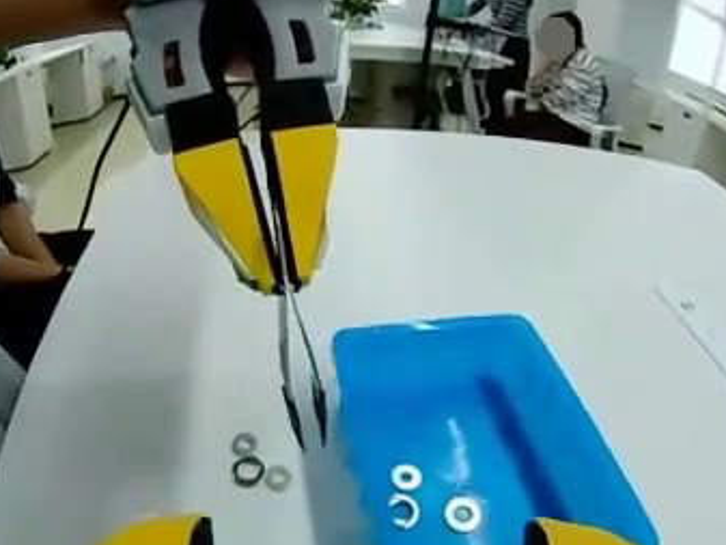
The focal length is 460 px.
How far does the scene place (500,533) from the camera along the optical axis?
0.658 ft

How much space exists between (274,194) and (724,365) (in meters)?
0.422

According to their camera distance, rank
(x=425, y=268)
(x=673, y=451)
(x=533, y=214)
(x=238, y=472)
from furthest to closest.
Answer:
(x=533, y=214) > (x=425, y=268) > (x=673, y=451) > (x=238, y=472)

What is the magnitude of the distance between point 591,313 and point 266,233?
0.336 metres

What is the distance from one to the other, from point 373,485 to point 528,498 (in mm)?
103

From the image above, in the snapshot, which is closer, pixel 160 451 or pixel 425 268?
pixel 160 451

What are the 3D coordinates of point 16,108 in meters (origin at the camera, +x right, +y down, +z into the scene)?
(-2.419, -1.222, 2.356)

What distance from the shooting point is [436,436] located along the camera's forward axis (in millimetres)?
252

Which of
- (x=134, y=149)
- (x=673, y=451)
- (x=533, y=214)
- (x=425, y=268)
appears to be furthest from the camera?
(x=134, y=149)

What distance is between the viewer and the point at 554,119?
6.469ft

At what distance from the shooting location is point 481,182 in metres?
0.588

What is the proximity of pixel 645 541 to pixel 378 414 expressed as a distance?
168mm

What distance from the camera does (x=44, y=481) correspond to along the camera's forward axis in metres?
0.197

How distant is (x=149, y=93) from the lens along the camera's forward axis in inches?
5.27

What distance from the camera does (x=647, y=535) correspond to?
14.8cm

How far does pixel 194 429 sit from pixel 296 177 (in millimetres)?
184

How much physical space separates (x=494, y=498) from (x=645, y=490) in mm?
107

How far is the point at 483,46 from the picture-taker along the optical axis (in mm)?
2070

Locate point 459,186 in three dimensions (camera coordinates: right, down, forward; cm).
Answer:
(12.3, -11.2, 56.7)

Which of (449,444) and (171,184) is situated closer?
(449,444)

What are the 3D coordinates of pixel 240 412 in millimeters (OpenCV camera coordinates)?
(-75, 84, 260)

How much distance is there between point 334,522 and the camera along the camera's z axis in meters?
0.206
